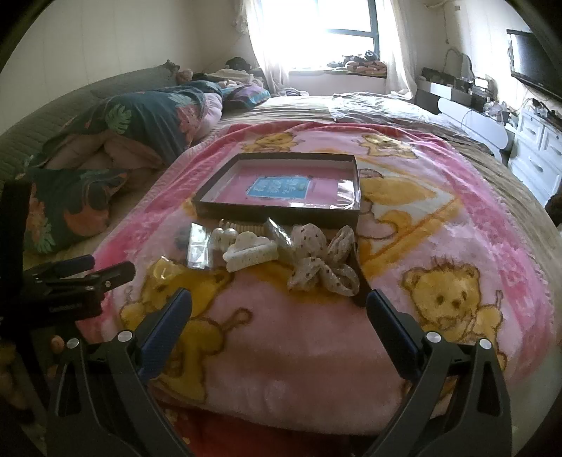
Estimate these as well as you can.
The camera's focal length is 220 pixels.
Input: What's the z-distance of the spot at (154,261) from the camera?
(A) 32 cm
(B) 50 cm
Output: (A) 32 cm
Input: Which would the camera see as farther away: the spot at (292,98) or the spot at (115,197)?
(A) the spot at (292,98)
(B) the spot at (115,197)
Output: (A) the spot at (292,98)
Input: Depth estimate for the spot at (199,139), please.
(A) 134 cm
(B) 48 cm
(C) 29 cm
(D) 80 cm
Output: (D) 80 cm
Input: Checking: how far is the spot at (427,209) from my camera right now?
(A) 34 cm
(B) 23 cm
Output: (A) 34 cm
